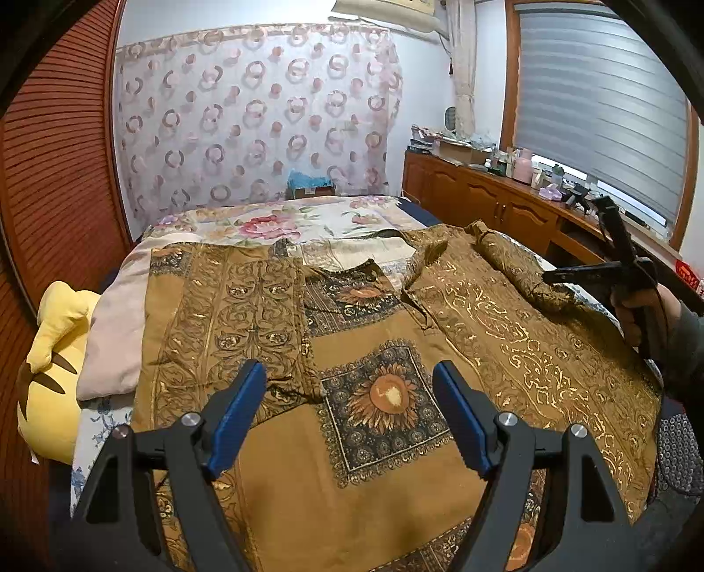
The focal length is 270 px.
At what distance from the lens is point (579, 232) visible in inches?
39.16

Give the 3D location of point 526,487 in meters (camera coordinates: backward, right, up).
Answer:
(-0.041, 0.042, -0.046)

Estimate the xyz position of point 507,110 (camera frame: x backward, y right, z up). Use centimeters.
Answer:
(-142.9, 118.5, 136.2)

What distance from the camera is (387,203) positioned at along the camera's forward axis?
4.835ft

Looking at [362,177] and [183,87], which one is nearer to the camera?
[183,87]

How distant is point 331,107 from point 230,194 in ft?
3.370

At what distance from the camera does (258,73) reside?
54.39 inches

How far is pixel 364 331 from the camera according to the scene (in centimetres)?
24.4

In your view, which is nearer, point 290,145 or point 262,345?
point 262,345

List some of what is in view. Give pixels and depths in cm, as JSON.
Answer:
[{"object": "gold shirt", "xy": [396, 352], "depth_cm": 21.9}]

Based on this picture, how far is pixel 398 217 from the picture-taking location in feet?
4.286

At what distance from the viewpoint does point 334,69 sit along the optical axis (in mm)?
1532

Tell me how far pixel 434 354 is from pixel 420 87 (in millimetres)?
2494

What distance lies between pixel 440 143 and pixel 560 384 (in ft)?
6.526

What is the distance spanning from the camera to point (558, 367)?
8.04 inches

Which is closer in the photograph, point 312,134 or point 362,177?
point 312,134

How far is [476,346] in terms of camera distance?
0.755 ft

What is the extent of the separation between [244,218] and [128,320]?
1130mm
